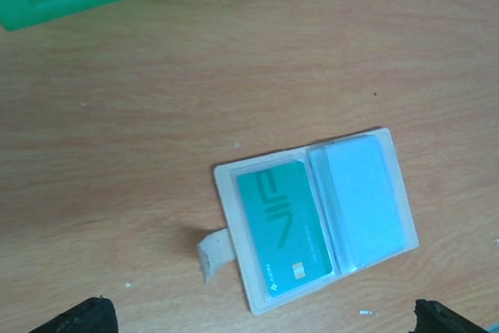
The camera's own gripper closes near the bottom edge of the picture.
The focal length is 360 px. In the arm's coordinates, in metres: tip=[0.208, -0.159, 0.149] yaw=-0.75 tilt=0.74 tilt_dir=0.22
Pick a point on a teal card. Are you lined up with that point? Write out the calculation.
Teal card: pixel (276, 196)
Where the gripper would land if lowered vertically: (158, 274)
Error right in the image ~ 0.078 m
Error up in the image ~ 0.052 m
Image right, in the arm's axes = (cos(yaw), sin(yaw)) = (cos(-0.75), sin(-0.75)) = (0.732, -0.682)
Image up, in the arm's axes = (-sin(yaw), cos(yaw)) = (0.682, 0.732)
Move = error right * image right + error up * image up = 0.078 * (0.732, -0.682) + 0.052 * (0.682, 0.732) = (0.093, -0.015) m
Target = tip + move = (0.208, -0.159) + (0.093, -0.015) = (0.301, -0.174) m
Distance to move = sqrt(0.093**2 + (-0.015)**2) = 0.094 m
Lined up (within 0.02 m)? 0.094 >= 0.02, so no
